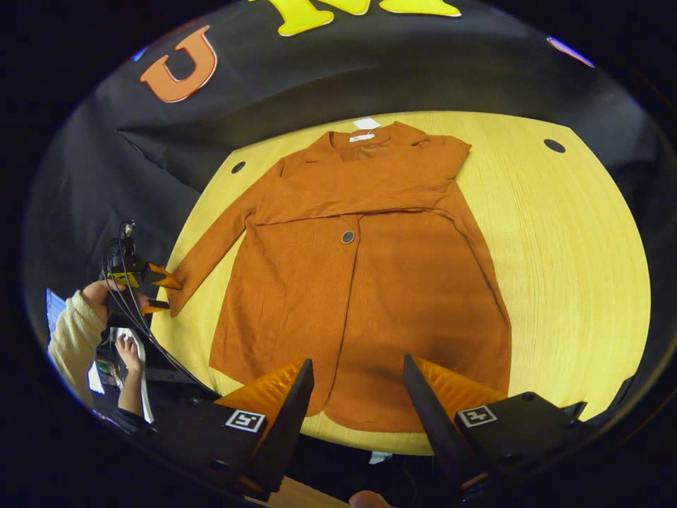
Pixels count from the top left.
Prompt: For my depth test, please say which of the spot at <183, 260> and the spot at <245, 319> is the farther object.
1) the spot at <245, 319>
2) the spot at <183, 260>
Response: 2

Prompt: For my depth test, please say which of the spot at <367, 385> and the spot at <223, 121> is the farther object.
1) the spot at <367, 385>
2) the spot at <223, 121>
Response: 2

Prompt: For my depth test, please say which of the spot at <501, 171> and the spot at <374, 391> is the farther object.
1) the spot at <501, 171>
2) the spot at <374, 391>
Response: 1

